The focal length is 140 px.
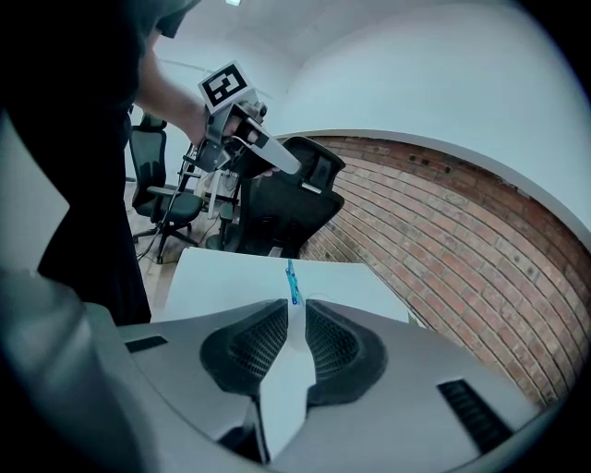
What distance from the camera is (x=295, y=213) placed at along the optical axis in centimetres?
69.8

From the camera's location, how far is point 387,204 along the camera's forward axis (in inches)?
26.83

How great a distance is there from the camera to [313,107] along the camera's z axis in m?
1.20

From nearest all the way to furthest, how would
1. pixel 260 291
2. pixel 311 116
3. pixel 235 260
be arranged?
pixel 260 291 → pixel 235 260 → pixel 311 116

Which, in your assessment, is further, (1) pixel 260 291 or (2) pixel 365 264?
(2) pixel 365 264

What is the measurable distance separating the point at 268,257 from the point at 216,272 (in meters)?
0.18

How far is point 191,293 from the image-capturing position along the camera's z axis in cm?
23.6

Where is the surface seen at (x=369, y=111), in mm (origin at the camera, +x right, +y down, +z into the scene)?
(463, -770, 653)

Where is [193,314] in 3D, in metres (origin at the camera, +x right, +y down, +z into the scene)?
(-0.192, 0.151, 0.204)

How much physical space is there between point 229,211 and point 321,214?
612 millimetres

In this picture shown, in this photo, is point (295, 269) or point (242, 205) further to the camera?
point (242, 205)

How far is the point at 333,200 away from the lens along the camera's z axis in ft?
2.23

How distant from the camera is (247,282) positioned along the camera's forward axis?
0.33m

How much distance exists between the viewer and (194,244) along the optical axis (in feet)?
4.11

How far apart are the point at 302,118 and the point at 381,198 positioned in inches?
53.66

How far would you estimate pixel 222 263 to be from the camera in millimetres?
344

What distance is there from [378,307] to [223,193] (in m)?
2.48
